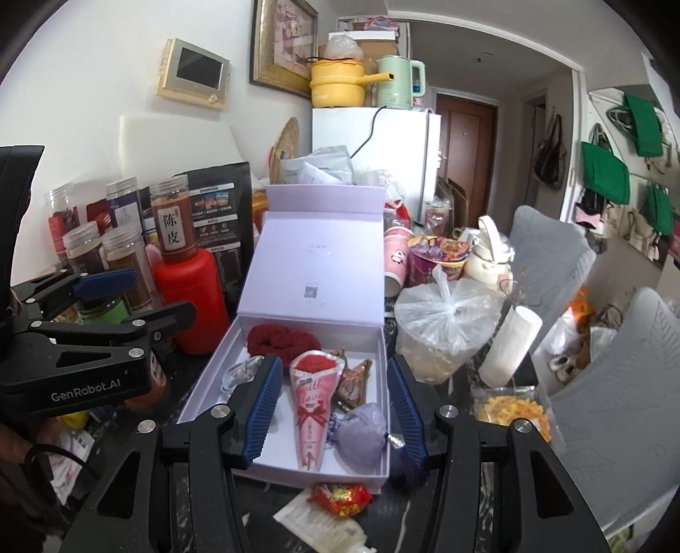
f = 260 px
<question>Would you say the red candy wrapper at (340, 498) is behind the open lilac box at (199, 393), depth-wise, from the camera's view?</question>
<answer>No</answer>
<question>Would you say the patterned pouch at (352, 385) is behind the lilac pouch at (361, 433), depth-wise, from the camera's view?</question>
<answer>Yes</answer>
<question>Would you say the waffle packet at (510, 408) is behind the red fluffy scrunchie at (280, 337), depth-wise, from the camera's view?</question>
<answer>No</answer>
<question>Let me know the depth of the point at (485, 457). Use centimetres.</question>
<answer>5.5 centimetres</answer>
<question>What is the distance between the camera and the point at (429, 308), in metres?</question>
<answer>0.338 metres</answer>
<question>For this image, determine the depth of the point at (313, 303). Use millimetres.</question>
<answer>389 millimetres</answer>
